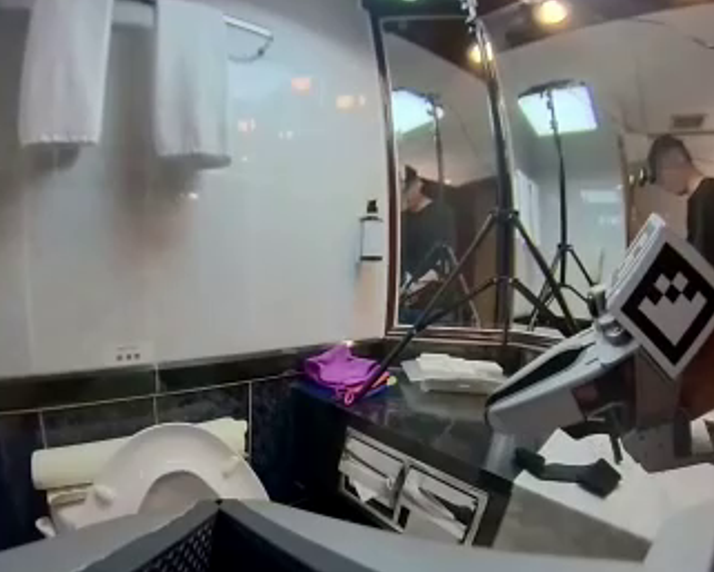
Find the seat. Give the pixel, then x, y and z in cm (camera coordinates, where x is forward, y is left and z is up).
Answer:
(170, 470), at (38.5, 25.0, -27.0)

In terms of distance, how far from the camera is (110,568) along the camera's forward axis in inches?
1.70

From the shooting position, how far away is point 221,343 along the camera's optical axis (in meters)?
0.67

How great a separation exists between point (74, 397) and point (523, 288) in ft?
3.01

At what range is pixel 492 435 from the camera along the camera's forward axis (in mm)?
636

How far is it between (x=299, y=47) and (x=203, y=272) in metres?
0.67

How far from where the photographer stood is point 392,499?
0.61 metres

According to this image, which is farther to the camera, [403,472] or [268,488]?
[268,488]

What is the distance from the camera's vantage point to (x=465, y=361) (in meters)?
0.95

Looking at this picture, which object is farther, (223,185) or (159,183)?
(223,185)

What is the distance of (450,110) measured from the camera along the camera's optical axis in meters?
1.39

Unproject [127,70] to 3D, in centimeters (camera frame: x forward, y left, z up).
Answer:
(50.7, 39.8, 45.1)

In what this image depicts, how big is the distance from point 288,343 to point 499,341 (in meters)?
0.63

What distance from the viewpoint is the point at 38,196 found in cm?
39.6

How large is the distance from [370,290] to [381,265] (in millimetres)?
86

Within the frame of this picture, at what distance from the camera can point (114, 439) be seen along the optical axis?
18.60 inches

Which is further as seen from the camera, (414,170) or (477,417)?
(414,170)

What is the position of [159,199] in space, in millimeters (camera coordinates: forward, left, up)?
(563, 362, 180)
